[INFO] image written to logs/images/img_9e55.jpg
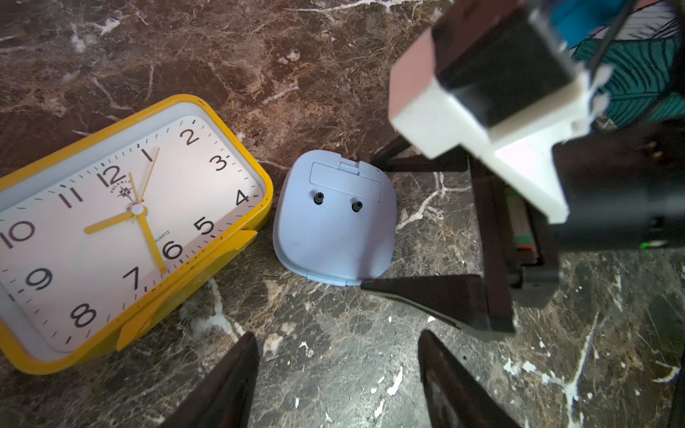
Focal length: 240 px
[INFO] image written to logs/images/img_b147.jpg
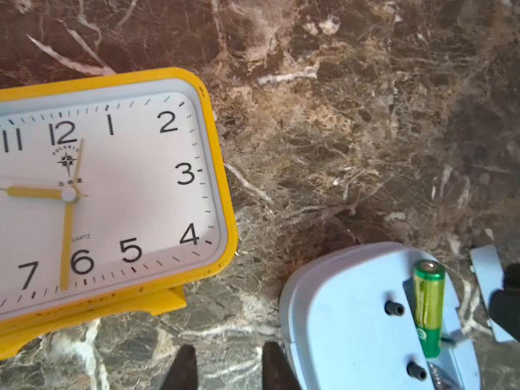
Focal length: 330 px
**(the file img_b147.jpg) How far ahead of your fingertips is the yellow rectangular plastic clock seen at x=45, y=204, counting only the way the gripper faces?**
roughly 7.0 cm

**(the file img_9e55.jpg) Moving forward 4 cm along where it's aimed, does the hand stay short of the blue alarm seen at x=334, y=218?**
yes

